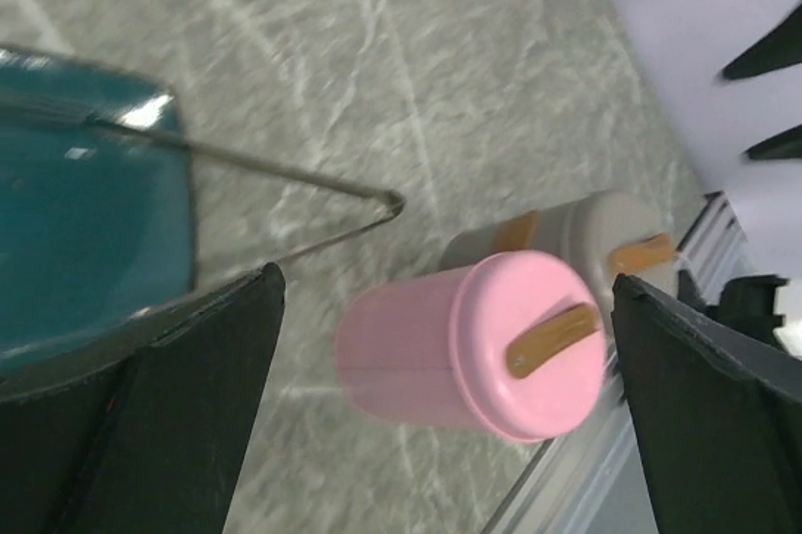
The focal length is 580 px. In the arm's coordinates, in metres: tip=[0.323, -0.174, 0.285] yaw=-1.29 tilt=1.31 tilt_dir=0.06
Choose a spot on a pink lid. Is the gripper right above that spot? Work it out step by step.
Pink lid: at (518, 289)
Going straight down, the gripper lands at: (175, 360)
Gap right in the picture ≈ 0.132 m
Gap up in the picture ≈ 0.037 m
Picture right, in the arm's axes = (cos(yaw), sin(yaw)) = (cos(-1.29), sin(-1.29)) = (0.277, -0.961)
Picture up, in the arm's axes = (-sin(yaw), cos(yaw)) = (0.961, 0.277)
Move = gap right × picture right + gap up × picture up = 0.132 × (0.277, -0.961) + 0.037 × (0.961, 0.277) = (0.072, -0.117) m
Goal = tip + move = (0.323, -0.174) + (0.072, -0.117) = (0.395, -0.291) m
Distance to move = √(0.072² + (-0.117)²) = 0.137 m
Lined up (within 0.02 m)? 0.137 ≥ 0.02, so no
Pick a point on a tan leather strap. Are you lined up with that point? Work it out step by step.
Tan leather strap: at (556, 333)
Going straight down, the gripper lands at: (175, 360)
Gap right in the picture ≈ 0.155 m
Gap up in the picture ≈ 0.015 m
Picture right, in the arm's axes = (cos(yaw), sin(yaw)) = (cos(-1.29), sin(-1.29)) = (0.277, -0.961)
Picture up, in the arm's axes = (-sin(yaw), cos(yaw)) = (0.961, 0.277)
Move = gap right × picture right + gap up × picture up = 0.155 × (0.277, -0.961) + 0.015 × (0.961, 0.277) = (0.057, -0.145) m
Goal = tip + move = (0.323, -0.174) + (0.057, -0.145) = (0.380, -0.319) m
Distance to move = √(0.057² + (-0.145)²) = 0.156 m
Lined up (within 0.02 m)? 0.156 ≥ 0.02, so no
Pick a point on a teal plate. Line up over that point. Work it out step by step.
Teal plate: at (96, 208)
Going straight down, the gripper lands at: (175, 360)
Gap right in the picture ≈ -0.060 m
Gap up in the picture ≈ 0.077 m
Picture right, in the arm's axes = (cos(yaw), sin(yaw)) = (cos(-1.29), sin(-1.29)) = (0.277, -0.961)
Picture up, in the arm's axes = (-sin(yaw), cos(yaw)) = (0.961, 0.277)
Move = gap right × picture right + gap up × picture up = -0.060 × (0.277, -0.961) + 0.077 × (0.961, 0.277) = (0.057, 0.079) m
Goal = tip + move = (0.323, -0.174) + (0.057, 0.079) = (0.380, -0.095) m
Distance to move = √(0.057² + 0.079²) = 0.097 m
Already lined up (within 0.02 m)? 0.097 ≥ 0.02, so no
